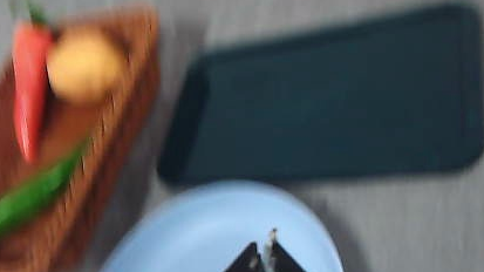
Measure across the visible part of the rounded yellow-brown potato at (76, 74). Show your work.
Physical span ~ 7.8 cm
Endpoints: (60, 96), (106, 36)
Span in pixels = sqrt((106 - 60)**2 + (96 - 36)**2) = 76 px
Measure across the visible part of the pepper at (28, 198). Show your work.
Physical span ~ 2.8 cm
Endpoints: (20, 185), (36, 212)
Span in pixels = sqrt((36 - 20)**2 + (212 - 185)**2) = 31 px
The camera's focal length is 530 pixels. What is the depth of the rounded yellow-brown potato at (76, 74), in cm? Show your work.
Depth = focal length * physical span / span in pixels = 530 * 7.8 / 76 = 54.4 cm
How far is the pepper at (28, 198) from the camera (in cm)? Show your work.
Depth = focal length * physical span / span in pixels = 530 * 2.8 / 31 = 47.9 cm
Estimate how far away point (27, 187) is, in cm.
47.7
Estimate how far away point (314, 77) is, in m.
0.445
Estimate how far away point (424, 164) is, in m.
0.360
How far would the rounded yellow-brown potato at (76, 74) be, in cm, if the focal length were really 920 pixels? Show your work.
Depth = focal length * physical span / span in pixels = 920 * 7.8 / 76 = 94.4 cm
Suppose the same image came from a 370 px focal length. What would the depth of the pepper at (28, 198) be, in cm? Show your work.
Depth = focal length * physical span / span in pixels = 370 * 2.8 / 31 = 33.4 cm
